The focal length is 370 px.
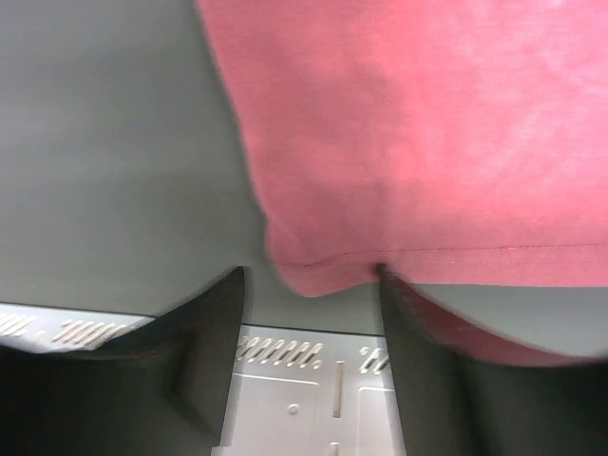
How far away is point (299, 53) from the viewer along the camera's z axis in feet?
0.31

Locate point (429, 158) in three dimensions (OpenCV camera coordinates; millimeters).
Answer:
(36, -21, 110)

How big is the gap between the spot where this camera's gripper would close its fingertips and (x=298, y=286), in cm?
1.6

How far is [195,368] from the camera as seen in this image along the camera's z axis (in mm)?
84

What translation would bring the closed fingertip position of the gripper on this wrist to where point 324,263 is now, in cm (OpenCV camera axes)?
(0.5, -0.5, 0.1)

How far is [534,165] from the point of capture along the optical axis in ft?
0.35

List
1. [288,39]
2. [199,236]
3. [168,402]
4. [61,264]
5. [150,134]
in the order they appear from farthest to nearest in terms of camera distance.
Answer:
[61,264] → [199,236] → [150,134] → [288,39] → [168,402]

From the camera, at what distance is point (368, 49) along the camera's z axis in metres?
0.09

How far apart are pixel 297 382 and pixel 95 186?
11.8 cm

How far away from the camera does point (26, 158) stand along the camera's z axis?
0.13 meters

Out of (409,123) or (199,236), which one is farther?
(199,236)

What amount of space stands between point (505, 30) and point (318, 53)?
4.4cm

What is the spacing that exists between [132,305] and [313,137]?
0.14 metres

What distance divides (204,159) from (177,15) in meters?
0.04

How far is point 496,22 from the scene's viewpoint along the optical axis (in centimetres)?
8.4

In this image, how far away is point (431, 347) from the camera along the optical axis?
0.08 m

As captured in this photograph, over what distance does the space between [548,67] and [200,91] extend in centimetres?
9.0

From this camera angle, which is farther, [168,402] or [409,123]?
[409,123]

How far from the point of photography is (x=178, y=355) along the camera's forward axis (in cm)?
7.4

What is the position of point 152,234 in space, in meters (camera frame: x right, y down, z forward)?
(-0.064, 0.002, 0.151)

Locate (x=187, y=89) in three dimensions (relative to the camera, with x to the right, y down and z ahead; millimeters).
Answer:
(-34, -40, 105)

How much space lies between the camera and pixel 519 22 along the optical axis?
83 millimetres

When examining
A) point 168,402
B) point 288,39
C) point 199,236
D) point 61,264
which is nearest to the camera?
point 168,402

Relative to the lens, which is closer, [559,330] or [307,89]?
[307,89]

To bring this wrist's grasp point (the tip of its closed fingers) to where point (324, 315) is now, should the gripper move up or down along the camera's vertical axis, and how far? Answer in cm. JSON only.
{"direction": "down", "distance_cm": 2.2}

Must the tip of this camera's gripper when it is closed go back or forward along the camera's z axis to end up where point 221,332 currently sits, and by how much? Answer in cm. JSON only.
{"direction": "back", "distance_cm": 4.3}

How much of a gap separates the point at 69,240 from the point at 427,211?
0.491 feet
